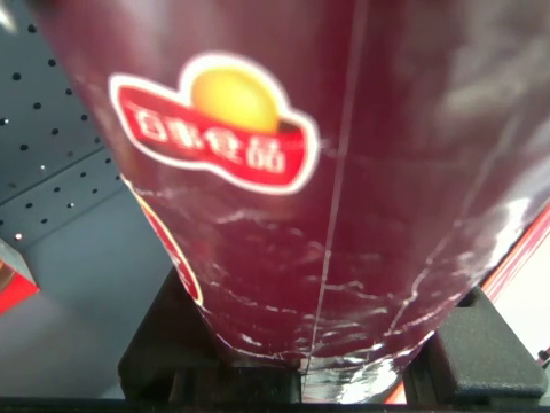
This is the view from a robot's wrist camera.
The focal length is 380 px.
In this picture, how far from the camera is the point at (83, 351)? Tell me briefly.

Somewhere near 27.7 cm.

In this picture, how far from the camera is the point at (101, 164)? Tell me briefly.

Somewhere near 33.2 cm.

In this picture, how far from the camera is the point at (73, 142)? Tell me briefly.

Somewhere near 30.3 cm.

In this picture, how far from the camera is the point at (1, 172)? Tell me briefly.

Somewhere near 27.8 cm.

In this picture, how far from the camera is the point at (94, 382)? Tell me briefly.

Somewhere near 26.5 cm.

